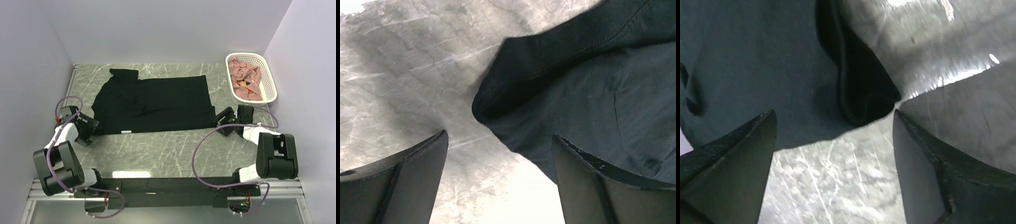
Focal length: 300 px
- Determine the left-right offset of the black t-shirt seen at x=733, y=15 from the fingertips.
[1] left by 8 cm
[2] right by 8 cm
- [1]
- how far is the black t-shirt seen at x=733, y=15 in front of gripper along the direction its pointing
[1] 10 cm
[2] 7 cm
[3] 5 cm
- [1]
